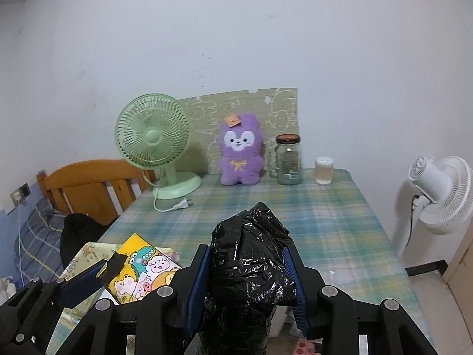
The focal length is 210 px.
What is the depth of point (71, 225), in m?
0.696
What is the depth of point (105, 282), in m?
0.117
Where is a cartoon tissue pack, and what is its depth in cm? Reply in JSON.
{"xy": [149, 267], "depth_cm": 12.3}
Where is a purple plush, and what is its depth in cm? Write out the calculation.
Pixel: (241, 163)
Opposite edges: (239, 115), (242, 183)
Size in pixels = √((242 - 239)² + (183 - 115)²) = 68 px
Physical size ≈ 21.5 cm
Distance from the camera = focal length × physical size / size in pixels = 210 × 21.5 / 68 = 66.4 cm
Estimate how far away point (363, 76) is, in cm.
53.3
